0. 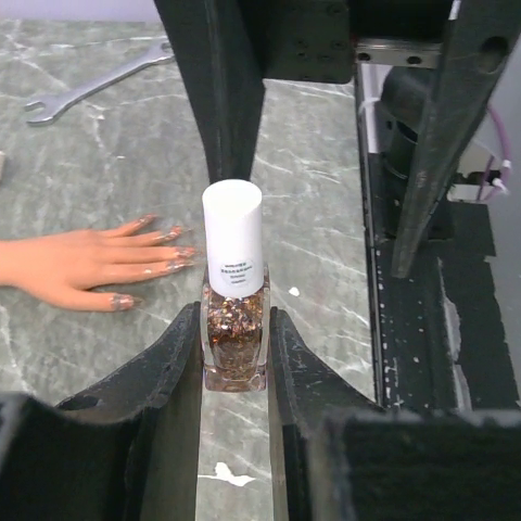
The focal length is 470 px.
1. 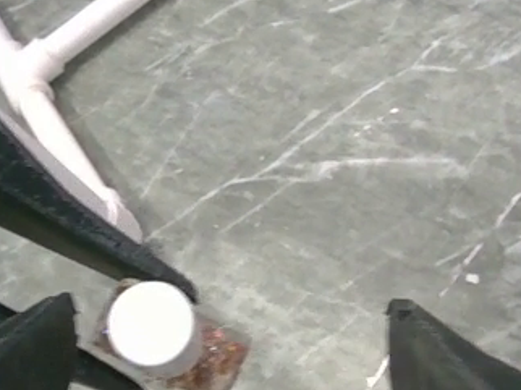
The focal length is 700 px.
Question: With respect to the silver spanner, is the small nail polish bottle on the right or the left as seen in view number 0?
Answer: right

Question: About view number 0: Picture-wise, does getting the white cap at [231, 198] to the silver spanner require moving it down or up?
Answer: up

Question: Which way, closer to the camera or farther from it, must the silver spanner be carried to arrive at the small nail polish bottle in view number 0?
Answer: closer

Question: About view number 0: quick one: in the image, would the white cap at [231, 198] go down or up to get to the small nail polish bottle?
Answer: down

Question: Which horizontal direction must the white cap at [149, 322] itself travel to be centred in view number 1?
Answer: right

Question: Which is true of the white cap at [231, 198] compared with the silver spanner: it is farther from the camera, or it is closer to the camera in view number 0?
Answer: closer

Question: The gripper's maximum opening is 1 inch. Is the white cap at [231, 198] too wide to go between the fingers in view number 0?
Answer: No.

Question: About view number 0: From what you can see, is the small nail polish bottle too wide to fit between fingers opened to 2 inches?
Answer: No.

